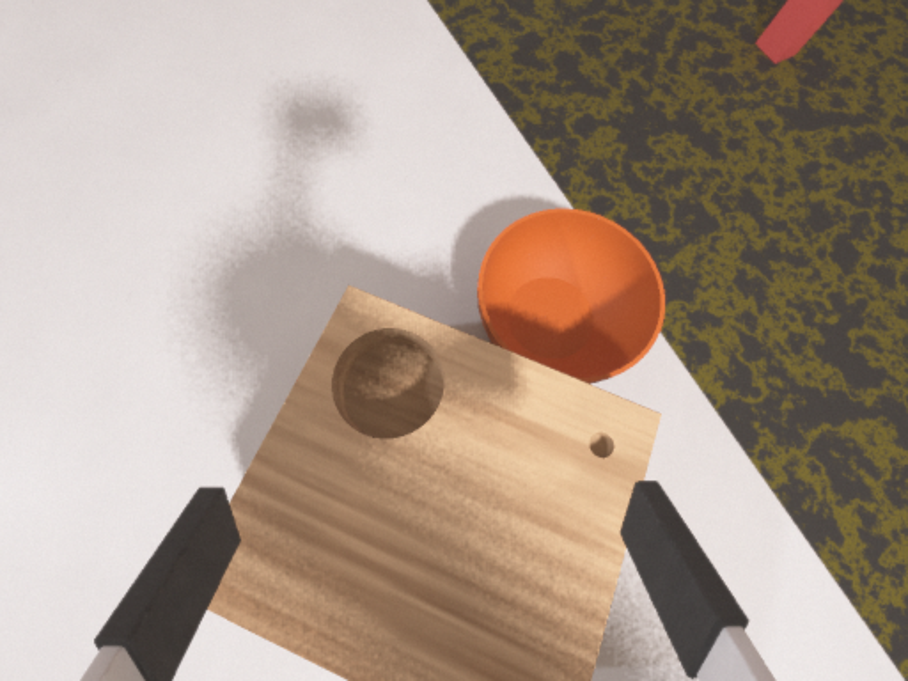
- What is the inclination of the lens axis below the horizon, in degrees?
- about 73 degrees
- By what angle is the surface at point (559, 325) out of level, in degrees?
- about 0 degrees
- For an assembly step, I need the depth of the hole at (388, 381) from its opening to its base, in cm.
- about 2.5 cm
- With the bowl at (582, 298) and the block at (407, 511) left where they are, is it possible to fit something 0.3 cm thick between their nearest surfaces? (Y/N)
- Y
